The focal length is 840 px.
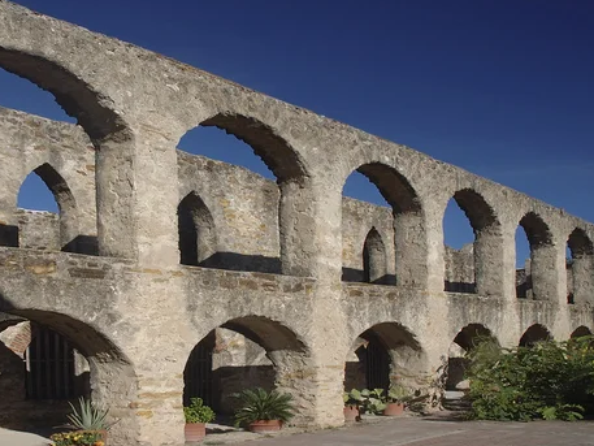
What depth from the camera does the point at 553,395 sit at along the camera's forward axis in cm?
1429

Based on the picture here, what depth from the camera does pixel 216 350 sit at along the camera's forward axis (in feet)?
53.7

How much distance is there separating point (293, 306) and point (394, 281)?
32.8 ft

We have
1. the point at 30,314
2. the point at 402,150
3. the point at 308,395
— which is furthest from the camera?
the point at 402,150

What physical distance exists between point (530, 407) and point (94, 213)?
827 centimetres

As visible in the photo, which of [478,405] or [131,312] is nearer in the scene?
[131,312]

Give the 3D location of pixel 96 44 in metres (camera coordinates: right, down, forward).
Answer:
(-2.50, -2.22, 10.42)

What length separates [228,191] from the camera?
17291 mm

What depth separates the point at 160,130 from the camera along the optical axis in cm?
1107

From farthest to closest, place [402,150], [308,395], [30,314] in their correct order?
[402,150] → [308,395] → [30,314]

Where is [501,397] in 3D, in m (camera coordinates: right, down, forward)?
(3.42, 2.92, 14.10)

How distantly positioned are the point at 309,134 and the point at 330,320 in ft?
9.72

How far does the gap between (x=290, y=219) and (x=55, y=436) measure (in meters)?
5.13

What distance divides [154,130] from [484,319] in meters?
8.93

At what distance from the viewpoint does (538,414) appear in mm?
14132

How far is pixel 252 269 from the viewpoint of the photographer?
1725 cm

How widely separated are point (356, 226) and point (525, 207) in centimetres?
413

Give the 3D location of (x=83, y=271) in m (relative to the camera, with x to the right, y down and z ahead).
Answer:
(-2.51, 0.57, 9.82)

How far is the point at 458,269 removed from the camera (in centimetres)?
2533

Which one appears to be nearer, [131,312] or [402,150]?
[131,312]

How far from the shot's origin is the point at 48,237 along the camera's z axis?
15.8 metres

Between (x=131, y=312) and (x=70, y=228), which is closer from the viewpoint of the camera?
(x=131, y=312)

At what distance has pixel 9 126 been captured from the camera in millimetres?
14164
